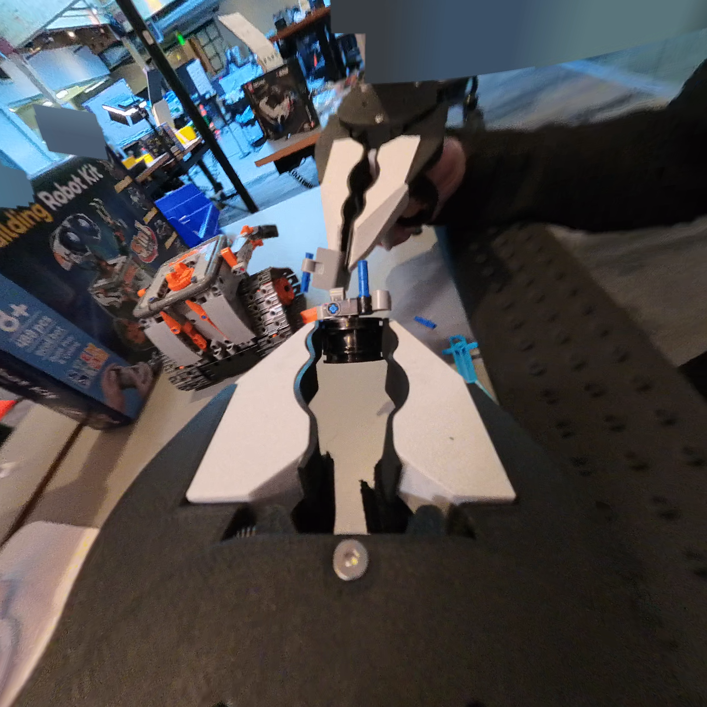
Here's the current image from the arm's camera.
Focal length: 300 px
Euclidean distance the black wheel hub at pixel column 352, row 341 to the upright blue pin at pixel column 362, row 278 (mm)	30
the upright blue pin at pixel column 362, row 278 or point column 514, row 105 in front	upright blue pin at pixel column 362, row 278
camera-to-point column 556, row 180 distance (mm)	275
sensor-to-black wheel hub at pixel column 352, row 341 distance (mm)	130
